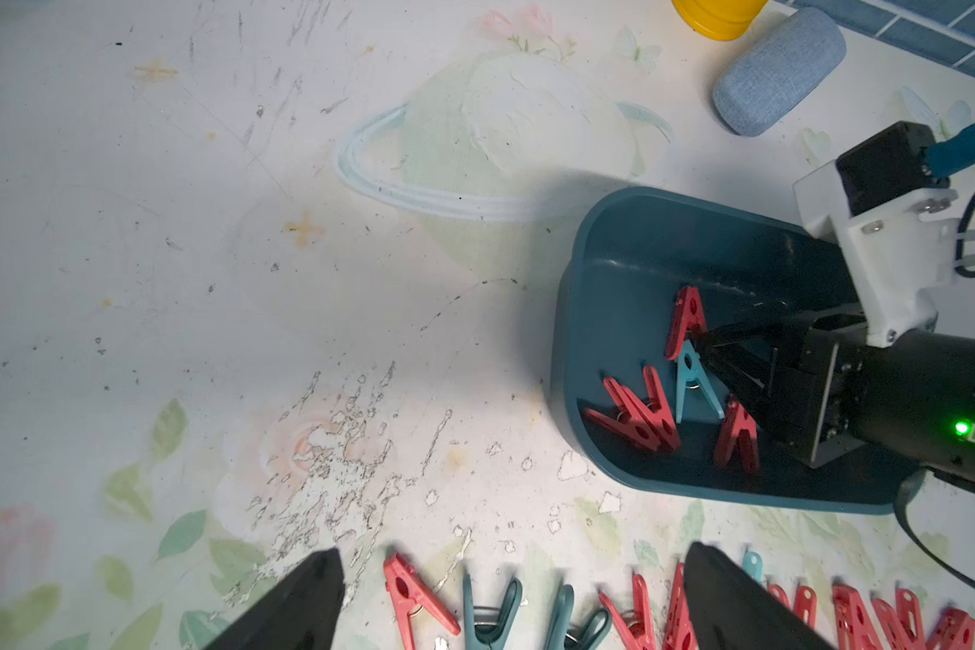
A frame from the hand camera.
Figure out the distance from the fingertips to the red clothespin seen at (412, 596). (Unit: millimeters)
153 millimeters
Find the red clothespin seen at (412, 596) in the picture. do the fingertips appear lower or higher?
higher
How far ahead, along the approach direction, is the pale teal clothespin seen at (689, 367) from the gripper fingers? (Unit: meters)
0.18 meters
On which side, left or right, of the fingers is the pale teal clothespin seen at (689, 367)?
right
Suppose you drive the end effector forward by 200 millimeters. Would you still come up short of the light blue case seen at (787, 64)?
yep
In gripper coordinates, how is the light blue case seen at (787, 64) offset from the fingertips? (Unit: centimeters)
right by 24 centimeters, then up by 15 centimeters, then forward by 32 centimeters
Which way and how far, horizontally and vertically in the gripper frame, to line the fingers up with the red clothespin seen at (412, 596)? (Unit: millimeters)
left by 57 millimeters, then down by 127 millimeters
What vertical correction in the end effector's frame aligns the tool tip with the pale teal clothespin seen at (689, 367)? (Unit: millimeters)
down by 50 millimeters
